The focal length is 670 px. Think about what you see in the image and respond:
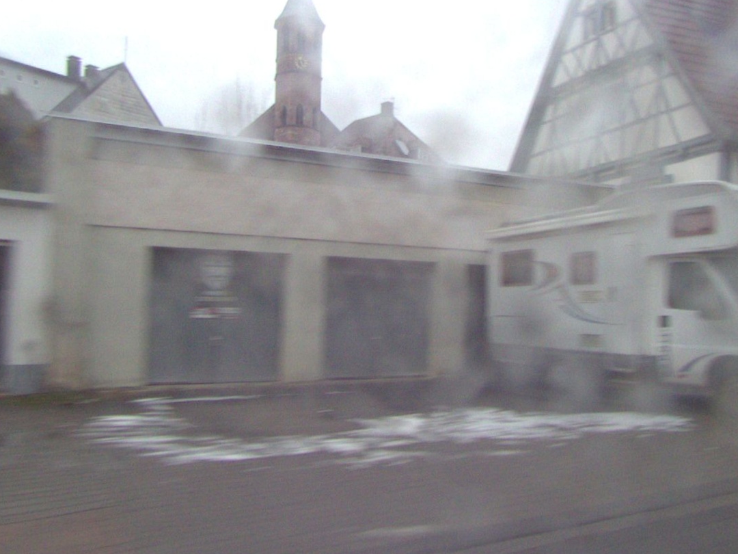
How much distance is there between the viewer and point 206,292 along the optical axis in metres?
11.3

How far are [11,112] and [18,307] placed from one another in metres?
8.45

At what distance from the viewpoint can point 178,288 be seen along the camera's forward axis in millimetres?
11082

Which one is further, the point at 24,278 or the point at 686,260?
the point at 24,278

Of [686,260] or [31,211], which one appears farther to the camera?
[31,211]

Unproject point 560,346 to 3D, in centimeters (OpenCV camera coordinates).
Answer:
(309, 108, 1086)

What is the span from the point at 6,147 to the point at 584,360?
13121 millimetres

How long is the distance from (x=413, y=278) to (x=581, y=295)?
359cm

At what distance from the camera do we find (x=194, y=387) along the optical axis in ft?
35.3

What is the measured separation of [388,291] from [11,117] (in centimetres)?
1014

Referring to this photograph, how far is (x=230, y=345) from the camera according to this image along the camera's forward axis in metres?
11.4

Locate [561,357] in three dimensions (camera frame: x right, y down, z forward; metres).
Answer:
(3.10, 1.25, 10.87)

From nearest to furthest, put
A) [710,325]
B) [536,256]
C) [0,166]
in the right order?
[710,325] → [536,256] → [0,166]

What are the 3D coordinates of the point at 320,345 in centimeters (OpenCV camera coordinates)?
(-87, 119, 1200)

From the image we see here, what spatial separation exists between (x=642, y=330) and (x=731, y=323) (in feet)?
4.27

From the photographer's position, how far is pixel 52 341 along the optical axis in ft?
32.1

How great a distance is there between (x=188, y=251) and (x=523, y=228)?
5.71 m

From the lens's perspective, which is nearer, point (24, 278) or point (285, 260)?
point (24, 278)

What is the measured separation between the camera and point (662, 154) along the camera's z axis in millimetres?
16275

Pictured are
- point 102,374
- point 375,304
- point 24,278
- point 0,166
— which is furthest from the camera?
point 0,166

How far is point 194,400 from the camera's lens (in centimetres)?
951

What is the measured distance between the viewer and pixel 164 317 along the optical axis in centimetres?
1098

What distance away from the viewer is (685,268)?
29.9 ft
